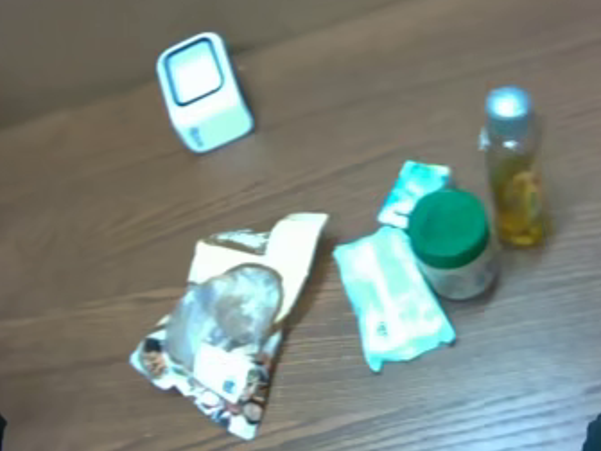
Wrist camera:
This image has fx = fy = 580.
What's the distance from my viewpoint to the spot at pixel (357, 81)? Roughly is fine. Looks like 0.72 m.
What distance is the spot at pixel (490, 344) from the camera at? Roughly is fine. I'd say 0.49 m.
What distance is the spot at pixel (424, 336) from the camera at? Roughly is fine. That's 0.50 m.
From the camera, how far is the spot at pixel (564, 326)? Roughly is fine. Somewhere near 0.48 m.
From this vantage point, how far off is the spot at pixel (452, 97)? Roughly is fine. Roughly 0.65 m from the viewpoint.
How far apart, point to point, are the spot at pixel (564, 326) and the spot at pixel (452, 97)? Roughly is fine. I'd say 0.29 m.
Is it the spot at pixel (379, 345) or the spot at pixel (539, 31) that's closer to the camera? The spot at pixel (379, 345) is closer.
